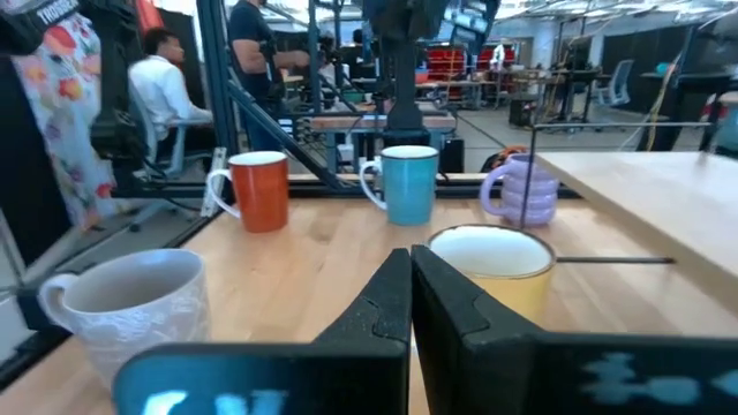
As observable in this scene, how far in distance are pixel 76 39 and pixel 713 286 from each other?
359.3 centimetres

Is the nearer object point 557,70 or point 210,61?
point 210,61

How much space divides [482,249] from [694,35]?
16.483 ft

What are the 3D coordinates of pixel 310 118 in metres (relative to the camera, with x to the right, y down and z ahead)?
(-0.327, -0.497, 2.087)

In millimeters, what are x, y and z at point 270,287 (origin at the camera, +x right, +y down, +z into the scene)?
(-121, 98, 456)

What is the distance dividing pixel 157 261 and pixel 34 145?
2724 millimetres

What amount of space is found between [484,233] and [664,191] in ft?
0.494

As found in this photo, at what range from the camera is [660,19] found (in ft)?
14.307

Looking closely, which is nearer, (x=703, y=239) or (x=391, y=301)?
(x=391, y=301)

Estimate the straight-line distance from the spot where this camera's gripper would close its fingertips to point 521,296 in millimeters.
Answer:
183

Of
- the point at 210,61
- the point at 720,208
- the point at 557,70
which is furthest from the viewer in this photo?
the point at 557,70

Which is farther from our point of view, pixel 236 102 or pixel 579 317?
pixel 236 102

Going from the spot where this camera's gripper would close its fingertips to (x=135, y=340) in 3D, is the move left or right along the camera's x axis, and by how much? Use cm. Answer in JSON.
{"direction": "left", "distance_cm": 18.0}

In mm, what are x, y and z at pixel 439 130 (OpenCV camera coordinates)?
(383, -418, 2043)

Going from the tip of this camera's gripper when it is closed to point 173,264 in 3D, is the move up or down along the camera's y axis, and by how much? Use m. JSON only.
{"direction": "down", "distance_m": 0.034}

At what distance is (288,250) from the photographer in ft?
1.806

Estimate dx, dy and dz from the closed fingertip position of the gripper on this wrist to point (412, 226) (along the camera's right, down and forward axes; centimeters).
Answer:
(6.0, 1.3, 51.4)

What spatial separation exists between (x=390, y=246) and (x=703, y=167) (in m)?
0.372

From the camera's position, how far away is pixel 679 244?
221 mm

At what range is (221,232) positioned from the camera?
0.621 meters

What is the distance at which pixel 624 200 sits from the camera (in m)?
0.288

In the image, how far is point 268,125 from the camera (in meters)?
0.735

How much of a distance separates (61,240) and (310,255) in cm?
276.2

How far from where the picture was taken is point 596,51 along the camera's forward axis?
4.639m

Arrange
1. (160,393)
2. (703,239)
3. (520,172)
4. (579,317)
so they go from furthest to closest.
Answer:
(520,172) > (579,317) > (703,239) > (160,393)

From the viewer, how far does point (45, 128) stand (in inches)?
93.23

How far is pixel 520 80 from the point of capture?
483.7cm
